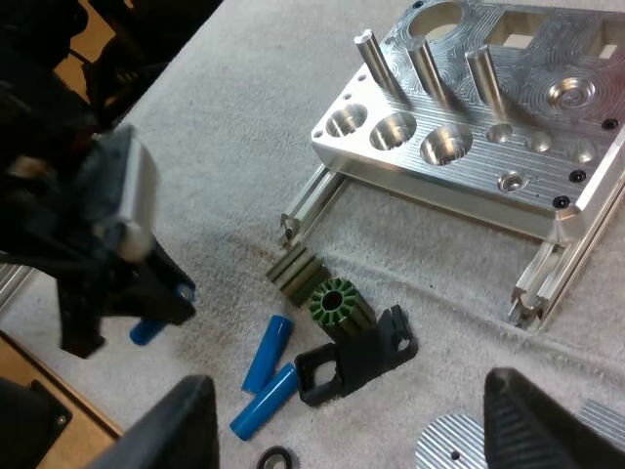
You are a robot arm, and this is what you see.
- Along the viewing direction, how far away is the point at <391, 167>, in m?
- about 0.472 m
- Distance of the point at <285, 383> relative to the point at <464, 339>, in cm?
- about 13.7 cm
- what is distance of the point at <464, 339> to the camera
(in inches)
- about 16.7 in
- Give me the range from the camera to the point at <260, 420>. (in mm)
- about 449 mm
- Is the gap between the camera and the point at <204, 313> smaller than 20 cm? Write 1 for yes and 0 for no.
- 0
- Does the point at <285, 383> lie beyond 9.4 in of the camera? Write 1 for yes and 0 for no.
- 1
